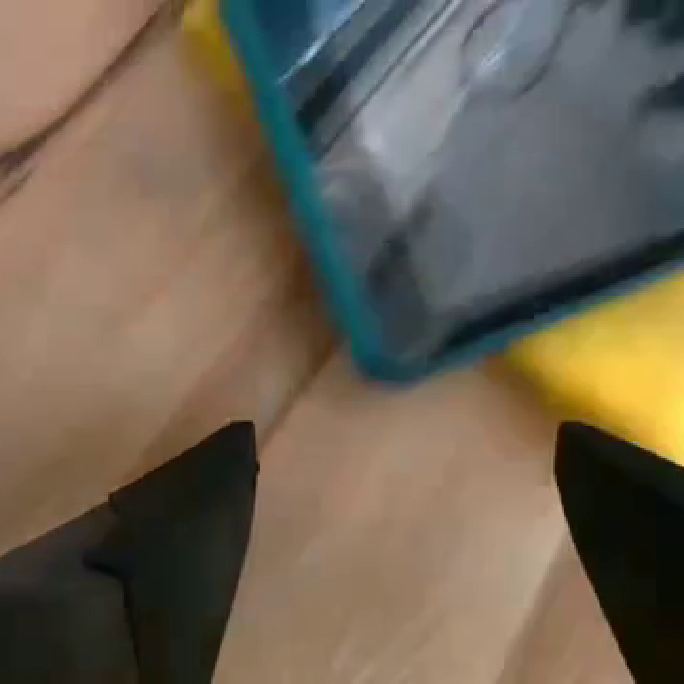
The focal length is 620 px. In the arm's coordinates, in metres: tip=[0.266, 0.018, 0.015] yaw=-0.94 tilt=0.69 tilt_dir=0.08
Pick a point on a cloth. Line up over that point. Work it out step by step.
Cloth: at (652, 346)
Spot straight below the gripper: (370, 460)
Gap right in the picture ≈ 0.067 m
Gap up in the picture ≈ 0.027 m
Picture right, in the arm's axes = (cos(yaw), sin(yaw)) = (cos(-0.94), sin(-0.94)) = (0.590, -0.808)
Picture up, in the arm's axes = (-sin(yaw), cos(yaw)) = (0.808, 0.590)
Move = gap right × picture right + gap up × picture up = 0.067 × (0.590, -0.808) + 0.027 × (0.808, 0.590) = (0.061, -0.038) m
New position = tip + move = (0.266, 0.018) + (0.061, -0.038) = (0.327, -0.020) m
Length of the move = √(0.061² + (-0.038)²) = 0.072 m
Lined up before the move (within 0.02 m)? 0.072 ≥ 0.02, so no
